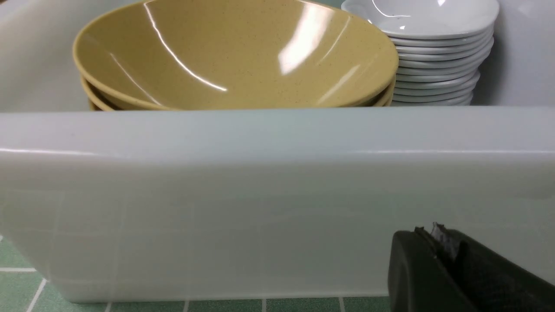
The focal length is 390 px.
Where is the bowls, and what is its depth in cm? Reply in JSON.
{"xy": [234, 56], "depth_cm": 36.6}
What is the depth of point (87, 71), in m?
0.246
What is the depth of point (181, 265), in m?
0.208
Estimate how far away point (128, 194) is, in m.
0.159
